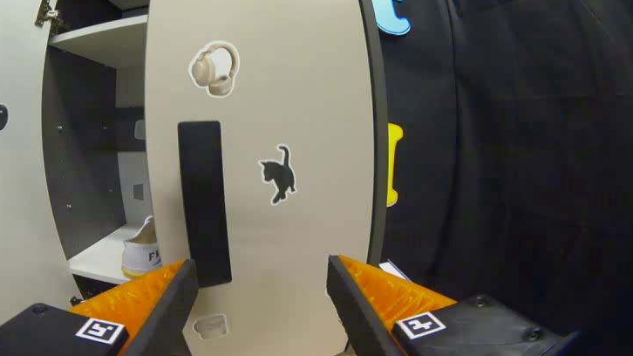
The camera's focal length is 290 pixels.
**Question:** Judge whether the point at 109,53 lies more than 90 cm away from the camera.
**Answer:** Nope.

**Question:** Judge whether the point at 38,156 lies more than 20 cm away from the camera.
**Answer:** Yep.

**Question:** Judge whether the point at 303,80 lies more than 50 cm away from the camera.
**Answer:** Nope.

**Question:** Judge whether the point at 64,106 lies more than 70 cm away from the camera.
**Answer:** Nope.

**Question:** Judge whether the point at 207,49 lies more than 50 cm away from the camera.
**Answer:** Nope.

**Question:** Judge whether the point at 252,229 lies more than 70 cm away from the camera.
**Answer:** Nope.

